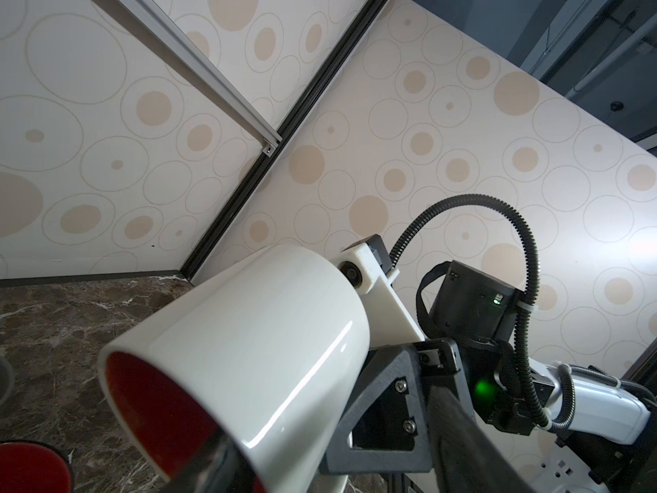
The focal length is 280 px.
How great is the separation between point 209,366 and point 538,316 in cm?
77.8

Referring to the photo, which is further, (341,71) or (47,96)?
(341,71)

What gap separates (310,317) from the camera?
0.353 ft

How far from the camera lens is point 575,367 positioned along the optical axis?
30.1cm

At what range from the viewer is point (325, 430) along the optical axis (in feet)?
0.34

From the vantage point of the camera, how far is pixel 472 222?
2.193 ft

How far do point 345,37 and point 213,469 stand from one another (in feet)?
2.91

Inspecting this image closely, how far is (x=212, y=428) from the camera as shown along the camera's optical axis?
12.1 centimetres

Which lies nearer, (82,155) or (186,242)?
(82,155)

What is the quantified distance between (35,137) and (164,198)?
0.24 metres

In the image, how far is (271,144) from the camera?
747mm

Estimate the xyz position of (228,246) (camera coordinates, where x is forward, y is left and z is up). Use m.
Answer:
(0.824, 0.290, 0.001)

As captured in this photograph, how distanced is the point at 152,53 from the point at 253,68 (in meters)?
0.20

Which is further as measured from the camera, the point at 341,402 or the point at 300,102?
the point at 300,102

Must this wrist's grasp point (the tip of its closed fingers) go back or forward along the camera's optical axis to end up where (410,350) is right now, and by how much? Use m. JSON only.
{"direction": "forward", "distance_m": 0.087}

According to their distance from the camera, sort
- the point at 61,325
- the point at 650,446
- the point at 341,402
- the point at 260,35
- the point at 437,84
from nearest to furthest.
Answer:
the point at 341,402
the point at 650,446
the point at 61,325
the point at 260,35
the point at 437,84

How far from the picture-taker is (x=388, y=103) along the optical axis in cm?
73.1

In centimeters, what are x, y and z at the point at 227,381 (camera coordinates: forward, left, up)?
(8.1, 2.9, -3.6)

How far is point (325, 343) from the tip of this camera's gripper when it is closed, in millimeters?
21

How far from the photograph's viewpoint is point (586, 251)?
61.1cm

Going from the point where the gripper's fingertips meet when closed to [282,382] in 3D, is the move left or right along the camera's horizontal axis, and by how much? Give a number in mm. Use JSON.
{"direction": "left", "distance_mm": 19}

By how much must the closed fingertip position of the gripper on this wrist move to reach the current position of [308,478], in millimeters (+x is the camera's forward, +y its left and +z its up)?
(4, 11, -26)

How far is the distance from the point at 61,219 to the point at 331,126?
0.59 meters

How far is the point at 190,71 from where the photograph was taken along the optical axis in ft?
1.58

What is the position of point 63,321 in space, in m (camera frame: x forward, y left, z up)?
(0.444, 0.403, -0.106)

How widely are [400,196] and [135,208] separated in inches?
23.51

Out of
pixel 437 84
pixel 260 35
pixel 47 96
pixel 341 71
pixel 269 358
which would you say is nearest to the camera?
pixel 269 358
